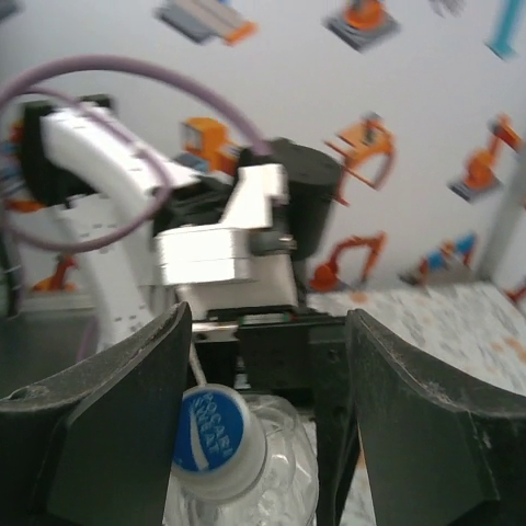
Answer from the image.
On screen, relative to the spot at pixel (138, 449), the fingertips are higher.
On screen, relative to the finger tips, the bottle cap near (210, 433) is lower.
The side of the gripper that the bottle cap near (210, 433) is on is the left.
